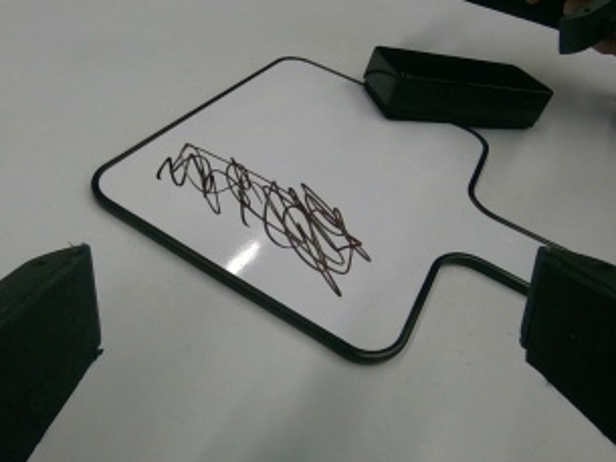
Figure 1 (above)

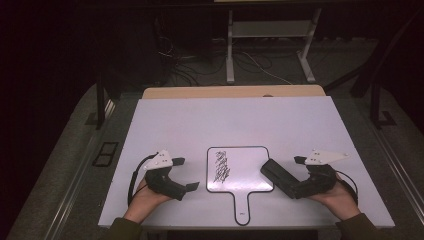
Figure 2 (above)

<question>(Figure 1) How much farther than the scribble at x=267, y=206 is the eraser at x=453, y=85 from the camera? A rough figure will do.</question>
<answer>Just about 7 cm.</answer>
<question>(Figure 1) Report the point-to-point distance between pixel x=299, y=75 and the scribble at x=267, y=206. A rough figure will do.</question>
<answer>Best guess: 14 cm.</answer>
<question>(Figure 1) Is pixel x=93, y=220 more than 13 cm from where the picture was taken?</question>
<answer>yes</answer>
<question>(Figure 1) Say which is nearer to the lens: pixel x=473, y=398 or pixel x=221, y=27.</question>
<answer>Pixel x=473, y=398 is the nearer one.</answer>
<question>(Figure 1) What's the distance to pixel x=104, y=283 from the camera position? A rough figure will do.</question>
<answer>Approximately 17 cm.</answer>
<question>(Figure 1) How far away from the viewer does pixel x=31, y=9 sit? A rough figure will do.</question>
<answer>I'd say 31 cm.</answer>
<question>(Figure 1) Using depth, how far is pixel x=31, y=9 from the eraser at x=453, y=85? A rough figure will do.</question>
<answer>That's roughly 31 cm.</answer>
